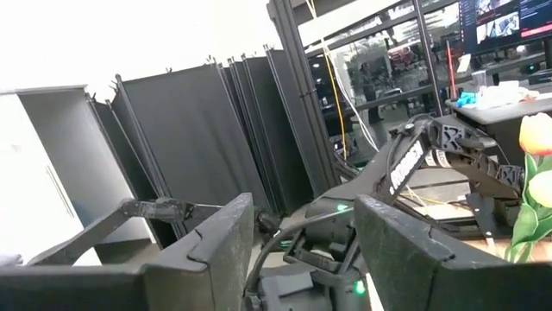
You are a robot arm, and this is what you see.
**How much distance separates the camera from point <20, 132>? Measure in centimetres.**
Approximately 263.2cm.

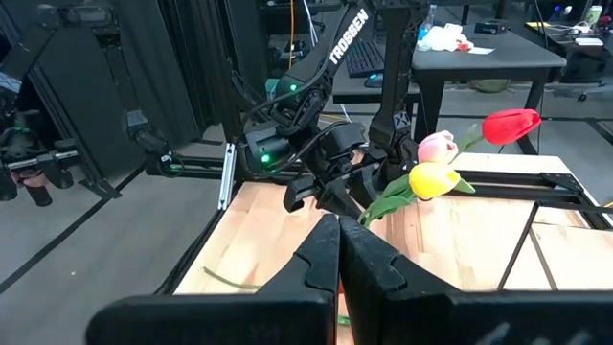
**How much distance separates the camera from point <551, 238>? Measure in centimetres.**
Approximately 37.4cm.

